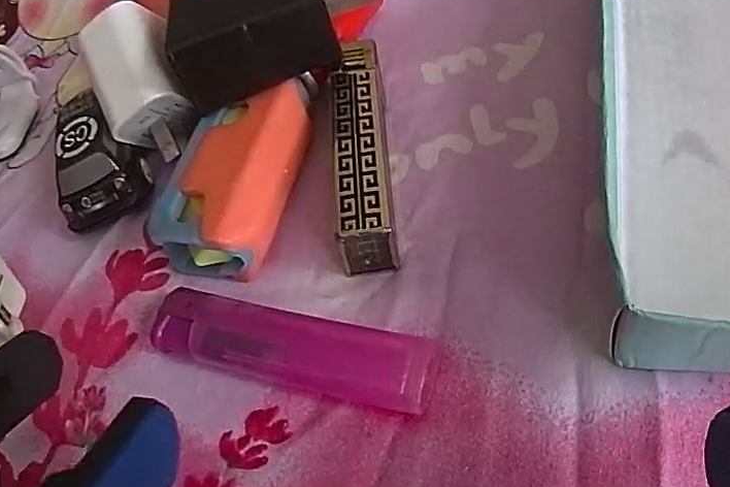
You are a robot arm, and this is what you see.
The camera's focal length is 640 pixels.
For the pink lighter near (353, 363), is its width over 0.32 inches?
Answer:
yes
